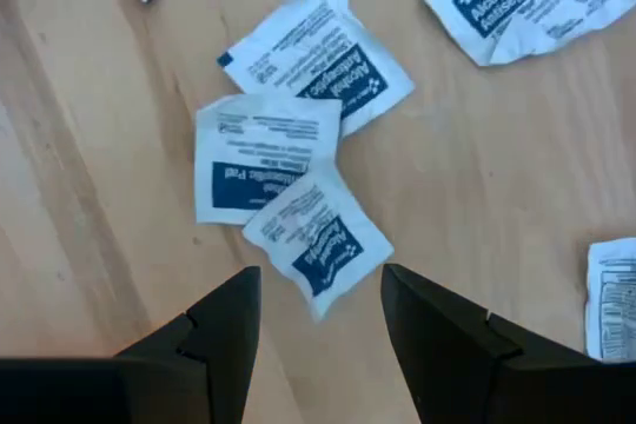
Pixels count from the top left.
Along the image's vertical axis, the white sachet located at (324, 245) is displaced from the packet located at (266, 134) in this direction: down.
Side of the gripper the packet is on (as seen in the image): left
